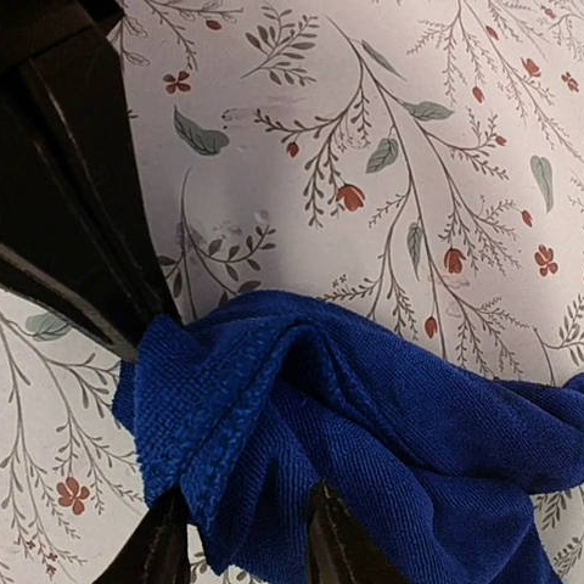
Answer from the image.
From the wrist camera's point of view, how high or low is the blue towel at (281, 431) relative to the gripper's aim, in mm?
Answer:
16 up
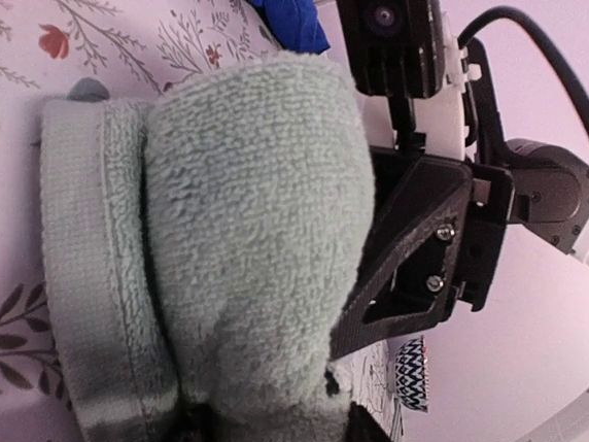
From the wrist camera's point of view, how high or low is the small sage-green terry towel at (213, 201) relative to the gripper's aim, in mm?
Answer:
66 up
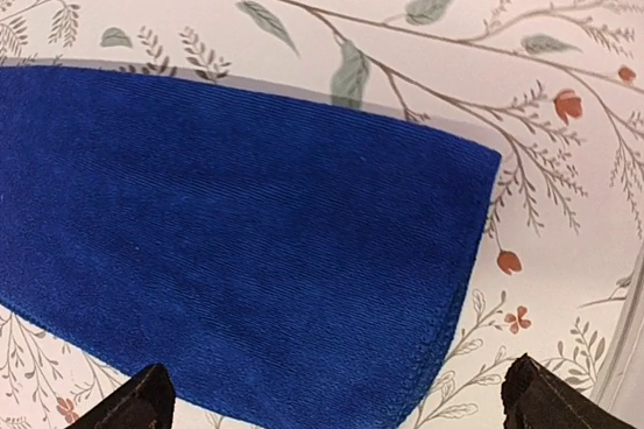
From the wrist camera's point of view, how high or low is the floral table cover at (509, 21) relative to the gripper's aim, in mm?
Answer:
87 up
